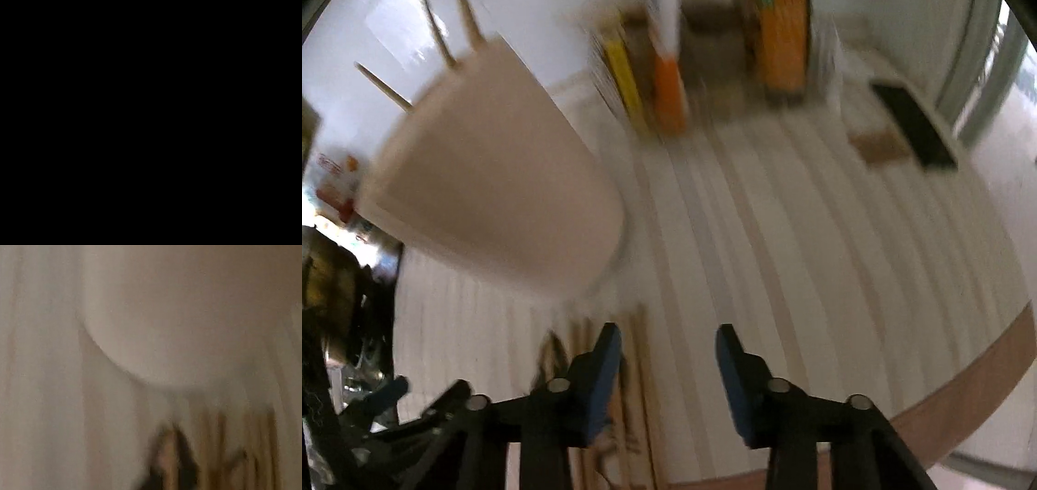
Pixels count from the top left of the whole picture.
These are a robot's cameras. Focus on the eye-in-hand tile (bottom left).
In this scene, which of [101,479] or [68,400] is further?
[68,400]

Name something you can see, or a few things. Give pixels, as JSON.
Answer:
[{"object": "large cream utensil holder", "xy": [201, 255]}]

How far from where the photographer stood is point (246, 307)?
0.135 m

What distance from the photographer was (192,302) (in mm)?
137

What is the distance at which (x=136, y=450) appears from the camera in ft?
0.669

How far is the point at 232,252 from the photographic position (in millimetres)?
103

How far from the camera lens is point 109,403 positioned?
21.6 cm

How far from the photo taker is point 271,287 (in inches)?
4.80

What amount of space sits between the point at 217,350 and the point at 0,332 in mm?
184

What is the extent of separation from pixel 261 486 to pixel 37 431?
7.67 inches

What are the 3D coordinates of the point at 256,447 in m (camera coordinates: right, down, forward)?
(0.097, 0.065, 0.228)

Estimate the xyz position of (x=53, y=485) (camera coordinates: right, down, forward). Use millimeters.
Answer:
(-69, 86, 178)

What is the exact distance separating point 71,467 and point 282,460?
0.190 meters

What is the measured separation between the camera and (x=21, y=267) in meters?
0.262

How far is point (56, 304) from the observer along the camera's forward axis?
247 millimetres

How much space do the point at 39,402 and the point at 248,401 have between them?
0.184 metres

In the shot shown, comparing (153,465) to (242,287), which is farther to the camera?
(153,465)
